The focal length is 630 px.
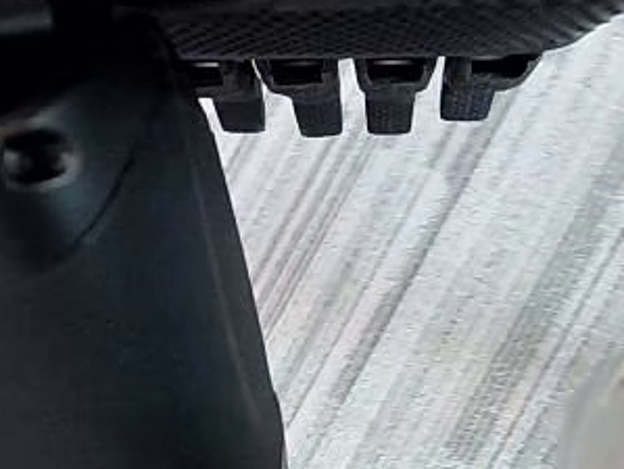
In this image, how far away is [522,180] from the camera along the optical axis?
0.60 metres

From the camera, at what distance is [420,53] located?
0.09 m

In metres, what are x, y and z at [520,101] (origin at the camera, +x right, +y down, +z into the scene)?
(0.209, -0.134, 0.623)

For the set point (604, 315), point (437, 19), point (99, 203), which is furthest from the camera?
point (604, 315)

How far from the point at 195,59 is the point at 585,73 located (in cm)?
61.5

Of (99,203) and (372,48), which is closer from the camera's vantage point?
(99,203)

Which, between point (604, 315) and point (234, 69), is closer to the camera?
point (234, 69)

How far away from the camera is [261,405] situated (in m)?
0.08

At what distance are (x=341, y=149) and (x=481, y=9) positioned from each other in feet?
2.07

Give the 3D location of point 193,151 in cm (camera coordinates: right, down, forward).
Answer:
(-1.2, -0.8, 6.3)

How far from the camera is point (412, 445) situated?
1.936 feet

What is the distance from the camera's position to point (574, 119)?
1.963 ft

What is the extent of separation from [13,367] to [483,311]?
0.58m

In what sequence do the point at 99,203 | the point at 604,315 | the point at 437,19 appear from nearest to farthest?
1. the point at 99,203
2. the point at 437,19
3. the point at 604,315

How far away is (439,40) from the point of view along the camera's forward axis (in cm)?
7.8

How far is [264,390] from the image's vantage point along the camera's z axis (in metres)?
0.08

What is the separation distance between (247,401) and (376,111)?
84mm

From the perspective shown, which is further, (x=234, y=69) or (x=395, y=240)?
(x=395, y=240)

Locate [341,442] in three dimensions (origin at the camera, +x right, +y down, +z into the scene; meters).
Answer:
(0.029, 0.202, 0.616)

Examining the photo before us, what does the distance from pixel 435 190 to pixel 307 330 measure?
19.5cm

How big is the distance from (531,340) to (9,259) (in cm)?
57.5

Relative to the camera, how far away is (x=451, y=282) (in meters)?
0.61

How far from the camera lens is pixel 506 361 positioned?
574mm
